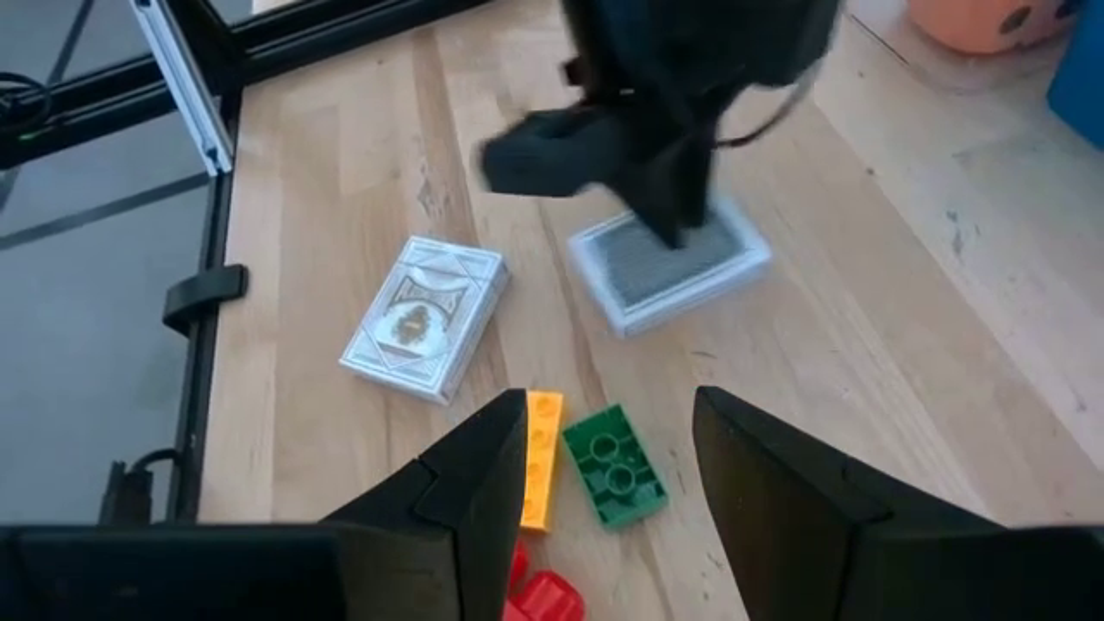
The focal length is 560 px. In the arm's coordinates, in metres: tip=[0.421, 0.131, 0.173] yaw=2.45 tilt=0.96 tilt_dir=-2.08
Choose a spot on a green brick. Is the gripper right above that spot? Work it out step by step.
Green brick: pixel (627, 492)
Going straight down, the gripper lands at: (671, 555)
Gap right in the picture ≈ -0.016 m
Gap up in the picture ≈ 0.022 m
Picture right, in the arm's axes = (cos(yaw), sin(yaw)) = (cos(2.45), sin(2.45)) = (-0.770, 0.638)
Picture up, in the arm's axes = (-sin(yaw), cos(yaw)) = (-0.638, -0.770)
Move = gap right * picture right + gap up * picture up = -0.016 * (-0.770, 0.638) + 0.022 * (-0.638, -0.770) = (-0.002, -0.027) m
New position = tip + move = (0.421, 0.131) + (-0.002, -0.027) = (0.419, 0.104) m
Length of the move = sqrt((-0.002)^2 + (-0.027)^2) = 0.027 m
Lined up (within 0.02 m)? 0.027 >= 0.02, so no
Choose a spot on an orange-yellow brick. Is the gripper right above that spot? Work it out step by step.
Orange-yellow brick: pixel (545, 402)
Going straight down, the gripper lands at: (671, 555)
Gap right in the picture ≈ -0.051 m
Gap up in the picture ≈ 0.067 m
Picture right, in the arm's axes = (cos(yaw), sin(yaw)) = (cos(2.45), sin(2.45)) = (-0.770, 0.638)
Picture up, in the arm's axes = (-sin(yaw), cos(yaw)) = (-0.638, -0.770)
Move = gap right * picture right + gap up * picture up = -0.051 * (-0.770, 0.638) + 0.067 * (-0.638, -0.770) = (-0.003, -0.084) m
New position = tip + move = (0.421, 0.131) + (-0.003, -0.084) = (0.418, 0.047) m
Length of the move = sqrt((-0.003)^2 + (-0.084)^2) = 0.084 m
Lined up (within 0.02 m)? 0.084 >= 0.02, so no
